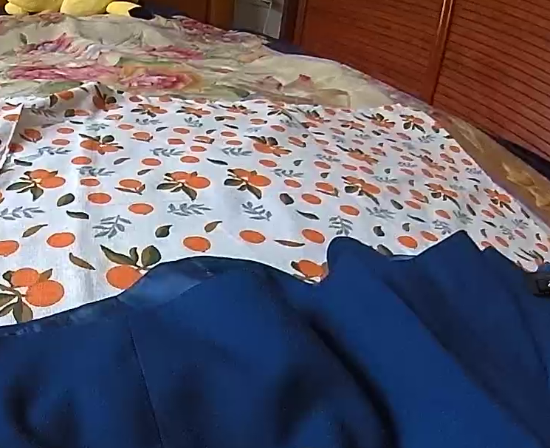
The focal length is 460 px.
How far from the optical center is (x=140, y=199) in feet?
1.21

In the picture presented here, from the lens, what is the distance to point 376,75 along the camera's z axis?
1.33m

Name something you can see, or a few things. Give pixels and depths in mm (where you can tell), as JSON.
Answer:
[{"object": "floral quilt", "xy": [97, 60], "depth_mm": 927}, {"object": "large dark blue garment", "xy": [229, 438], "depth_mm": 163}, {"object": "wooden wardrobe", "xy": [525, 16]}, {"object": "orange-print sheet", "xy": [45, 201], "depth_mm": 334}]

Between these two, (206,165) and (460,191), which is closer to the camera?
(206,165)

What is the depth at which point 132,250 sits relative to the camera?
0.981 feet

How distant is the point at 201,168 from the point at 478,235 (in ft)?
1.02

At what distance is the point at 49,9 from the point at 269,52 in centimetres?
70.2

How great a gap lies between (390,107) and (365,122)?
10.1 cm

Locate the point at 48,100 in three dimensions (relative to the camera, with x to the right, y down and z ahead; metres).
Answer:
(-0.267, -0.168, 0.510)

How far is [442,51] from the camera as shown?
1.10 meters

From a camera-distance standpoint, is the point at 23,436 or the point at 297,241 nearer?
the point at 23,436

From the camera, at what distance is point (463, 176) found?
65.9 cm

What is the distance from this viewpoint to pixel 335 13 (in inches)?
57.07

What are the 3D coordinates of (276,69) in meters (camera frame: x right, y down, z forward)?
(0.021, -0.355, 1.015)

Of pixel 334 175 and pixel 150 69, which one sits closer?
pixel 334 175

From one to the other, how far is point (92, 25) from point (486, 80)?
1.06 m

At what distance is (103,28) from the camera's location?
119.8 cm

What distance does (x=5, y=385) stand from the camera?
6.04 inches
